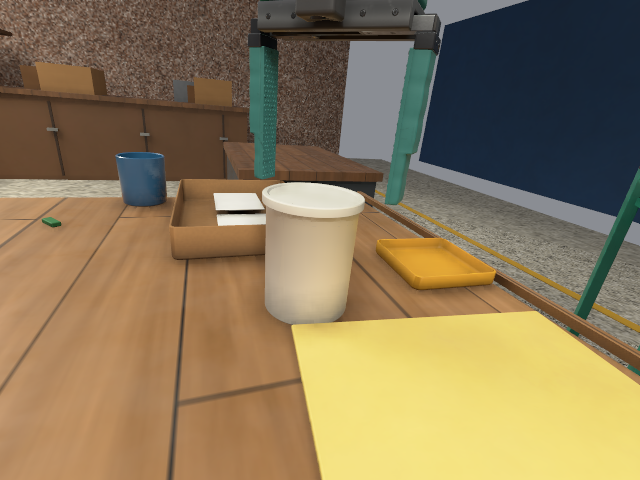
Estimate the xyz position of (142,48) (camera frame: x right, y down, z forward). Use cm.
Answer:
(-266.5, -287.5, 489.6)

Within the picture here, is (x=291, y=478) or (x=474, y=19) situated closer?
(x=291, y=478)

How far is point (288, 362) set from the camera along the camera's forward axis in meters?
0.289

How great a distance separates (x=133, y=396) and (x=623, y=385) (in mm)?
411

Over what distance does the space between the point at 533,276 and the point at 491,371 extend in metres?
2.554

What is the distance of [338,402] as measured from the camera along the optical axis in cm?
24.7

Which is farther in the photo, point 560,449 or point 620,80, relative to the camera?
point 620,80

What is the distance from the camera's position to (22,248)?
0.446m

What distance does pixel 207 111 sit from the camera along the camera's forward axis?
4.026 meters

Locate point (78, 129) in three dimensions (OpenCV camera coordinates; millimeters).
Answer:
(-2725, -1247, 3681)

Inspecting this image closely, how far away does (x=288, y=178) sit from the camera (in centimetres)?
138.6

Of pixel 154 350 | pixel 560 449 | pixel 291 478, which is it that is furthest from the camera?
pixel 154 350

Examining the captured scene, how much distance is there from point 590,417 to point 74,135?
15.555 feet

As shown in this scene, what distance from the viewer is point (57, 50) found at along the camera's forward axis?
4602 mm

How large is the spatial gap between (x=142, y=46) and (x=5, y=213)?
5.602 m

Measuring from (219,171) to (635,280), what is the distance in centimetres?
435.6

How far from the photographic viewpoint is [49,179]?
12.370 ft

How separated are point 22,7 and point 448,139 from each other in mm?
7550

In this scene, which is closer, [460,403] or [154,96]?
[460,403]

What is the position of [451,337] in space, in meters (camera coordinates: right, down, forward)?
(0.134, 0.099, 0.333)

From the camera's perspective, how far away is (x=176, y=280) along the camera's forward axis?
40.2 centimetres

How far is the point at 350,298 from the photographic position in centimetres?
39.7

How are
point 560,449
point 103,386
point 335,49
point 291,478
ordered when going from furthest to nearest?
point 335,49 → point 103,386 → point 560,449 → point 291,478
